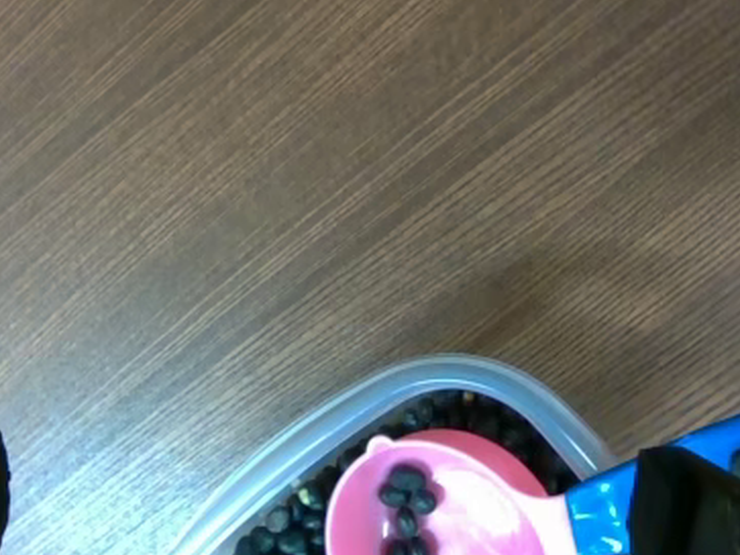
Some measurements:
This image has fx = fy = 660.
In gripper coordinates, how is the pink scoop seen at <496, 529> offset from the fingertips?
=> Right: 0.049 metres, down: 0.090 metres, forward: 0.071 metres.
